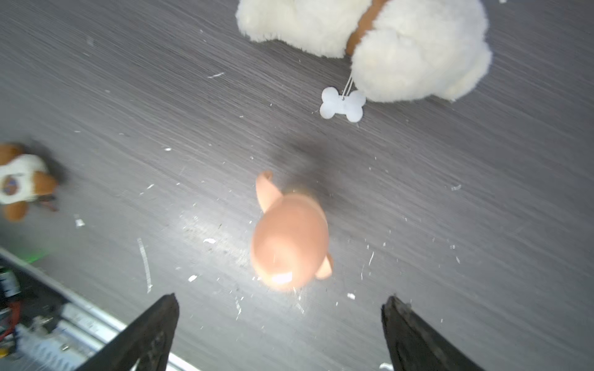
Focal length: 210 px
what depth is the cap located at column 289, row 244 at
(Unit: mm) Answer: Approximately 143 millimeters.
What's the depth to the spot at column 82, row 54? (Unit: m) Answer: Approximately 0.300 meters.
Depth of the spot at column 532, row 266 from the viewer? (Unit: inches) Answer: Approximately 10.3 inches.
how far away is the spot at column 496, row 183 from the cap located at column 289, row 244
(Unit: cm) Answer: Approximately 28.8 centimeters.
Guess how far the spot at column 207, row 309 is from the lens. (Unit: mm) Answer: Approximately 309 millimeters.
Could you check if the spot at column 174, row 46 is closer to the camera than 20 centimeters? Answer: No.
